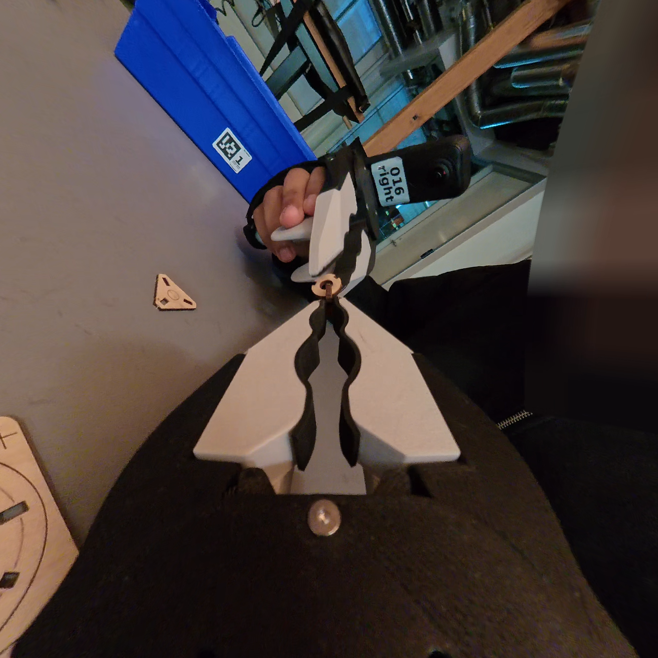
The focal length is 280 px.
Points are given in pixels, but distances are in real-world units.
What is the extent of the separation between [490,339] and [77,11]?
0.550 meters

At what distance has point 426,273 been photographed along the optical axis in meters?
3.100

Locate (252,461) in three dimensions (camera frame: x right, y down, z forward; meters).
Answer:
(-0.018, 0.031, 0.064)

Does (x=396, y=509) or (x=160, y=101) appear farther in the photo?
(x=160, y=101)

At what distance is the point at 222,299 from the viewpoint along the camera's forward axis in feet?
0.728

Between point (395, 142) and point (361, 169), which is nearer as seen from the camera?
point (361, 169)

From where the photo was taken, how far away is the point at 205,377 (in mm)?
166

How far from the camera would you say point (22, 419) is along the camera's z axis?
0.093m

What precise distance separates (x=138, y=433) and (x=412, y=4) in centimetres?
607.0

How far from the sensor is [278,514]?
0.165 feet

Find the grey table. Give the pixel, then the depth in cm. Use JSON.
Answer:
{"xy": [71, 213], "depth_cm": 15.0}

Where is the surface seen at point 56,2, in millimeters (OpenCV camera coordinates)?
(-249, -299, 252)

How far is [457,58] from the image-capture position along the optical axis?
3.197 metres

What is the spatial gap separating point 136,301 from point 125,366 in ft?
0.138

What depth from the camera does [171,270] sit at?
0.191m

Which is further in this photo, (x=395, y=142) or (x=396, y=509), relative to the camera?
(x=395, y=142)

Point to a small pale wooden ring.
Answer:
(319,287)

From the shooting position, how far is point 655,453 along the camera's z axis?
19.5 centimetres

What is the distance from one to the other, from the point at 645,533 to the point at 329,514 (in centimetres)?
25.1
